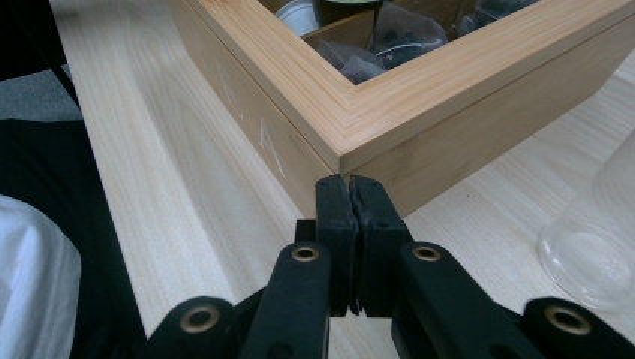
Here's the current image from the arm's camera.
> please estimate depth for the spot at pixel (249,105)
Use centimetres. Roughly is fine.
17 centimetres
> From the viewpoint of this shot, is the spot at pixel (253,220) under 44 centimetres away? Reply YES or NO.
YES
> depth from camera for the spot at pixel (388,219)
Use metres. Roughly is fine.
0.08 metres
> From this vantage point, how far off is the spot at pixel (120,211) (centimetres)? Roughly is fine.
19 centimetres
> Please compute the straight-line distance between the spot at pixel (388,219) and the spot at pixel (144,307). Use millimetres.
143 millimetres
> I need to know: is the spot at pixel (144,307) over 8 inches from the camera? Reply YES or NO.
NO
